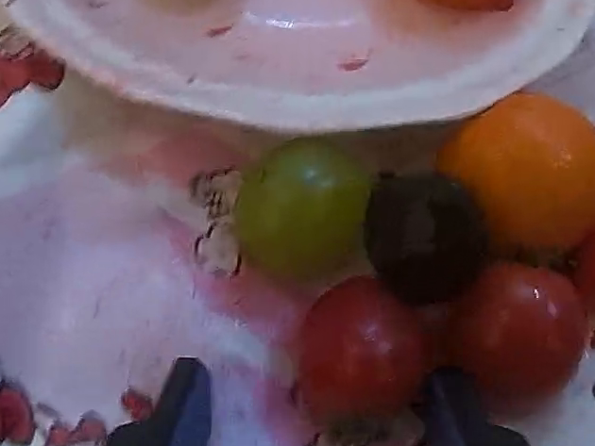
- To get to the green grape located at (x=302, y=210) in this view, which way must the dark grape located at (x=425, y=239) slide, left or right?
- Left.
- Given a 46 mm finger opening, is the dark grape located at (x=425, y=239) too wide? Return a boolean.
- False
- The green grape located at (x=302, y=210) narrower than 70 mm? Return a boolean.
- True
